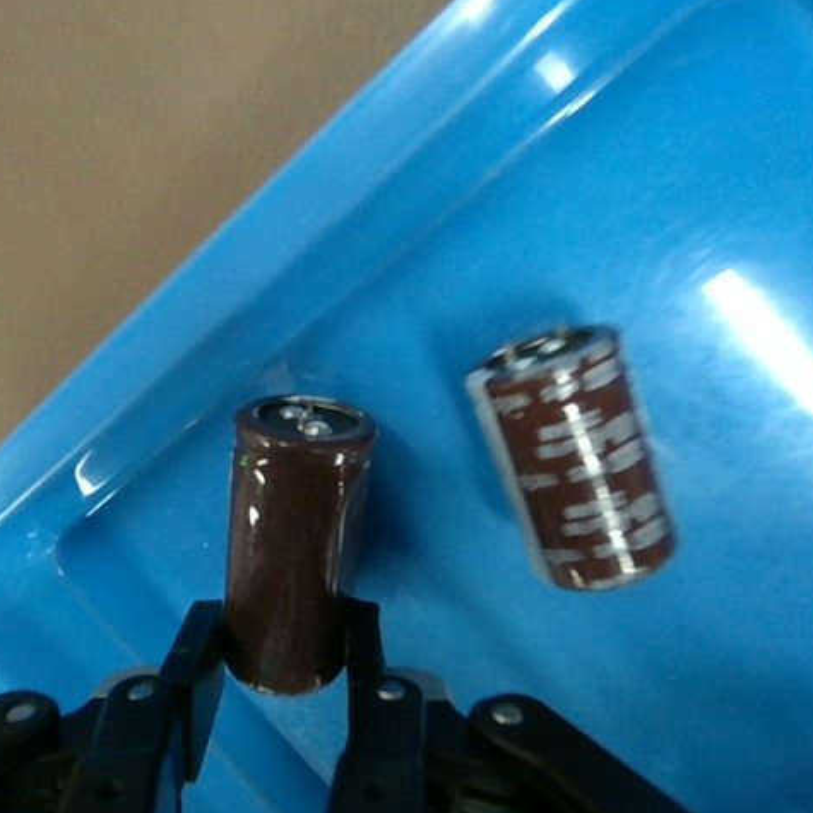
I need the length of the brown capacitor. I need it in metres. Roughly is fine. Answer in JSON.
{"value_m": 0.07}
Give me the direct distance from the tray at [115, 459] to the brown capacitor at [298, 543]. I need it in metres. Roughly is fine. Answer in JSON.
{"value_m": 0.06}
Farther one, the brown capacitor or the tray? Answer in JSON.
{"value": "tray"}
